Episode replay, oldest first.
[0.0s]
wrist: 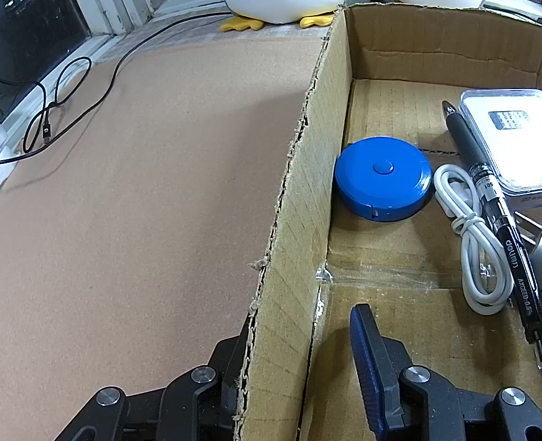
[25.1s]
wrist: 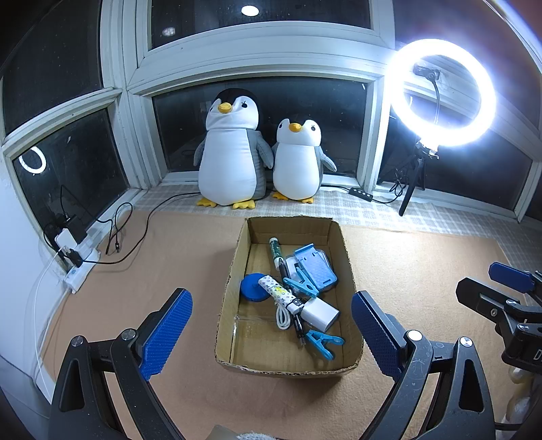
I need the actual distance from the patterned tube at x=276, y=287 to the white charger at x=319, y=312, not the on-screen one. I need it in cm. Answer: Around 7.4 cm.
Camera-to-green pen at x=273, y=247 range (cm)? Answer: About 37.9 cm.
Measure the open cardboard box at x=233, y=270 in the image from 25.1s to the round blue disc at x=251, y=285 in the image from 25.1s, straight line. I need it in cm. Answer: About 4.5 cm.
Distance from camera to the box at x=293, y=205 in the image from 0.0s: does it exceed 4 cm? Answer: Yes
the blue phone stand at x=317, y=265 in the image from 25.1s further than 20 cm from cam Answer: Yes
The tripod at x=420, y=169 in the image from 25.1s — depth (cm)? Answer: About 41.9 cm from the camera.
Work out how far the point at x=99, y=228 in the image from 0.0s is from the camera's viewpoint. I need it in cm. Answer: About 20.4 cm from the camera.
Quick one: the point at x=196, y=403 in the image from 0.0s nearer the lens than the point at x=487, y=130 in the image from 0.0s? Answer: Yes
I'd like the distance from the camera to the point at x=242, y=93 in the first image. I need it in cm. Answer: Estimated at 25.1 cm.
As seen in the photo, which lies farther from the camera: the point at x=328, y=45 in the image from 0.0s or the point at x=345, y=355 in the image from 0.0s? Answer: The point at x=328, y=45 in the image from 0.0s sits farther back.
